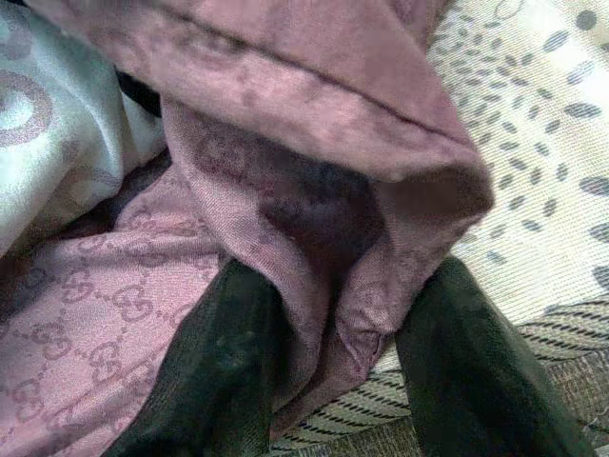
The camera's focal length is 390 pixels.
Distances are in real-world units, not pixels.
I'm wondering how far the spot at x=200, y=284 is from the spot at x=575, y=170.
Approx. 0.098 m
Let me know the depth of the spot at x=191, y=222.
Approx. 0.104 m
Hey, which is nearer the camera, the spot at x=426, y=296 or the spot at x=132, y=290?
The spot at x=426, y=296
How far are the spot at x=191, y=222 and the spot at x=132, y=290 from each other?
Approx. 0.024 m
How far off is the spot at x=304, y=343 from whoever took this picture?
Approx. 0.083 m
How far is the spot at x=200, y=284 from me, looking through this camera?
Approx. 0.099 m
What depth does the camera see the spot at x=75, y=260 at?
Approx. 0.106 m
Range to the spot at x=575, y=170?
Approx. 0.095 m
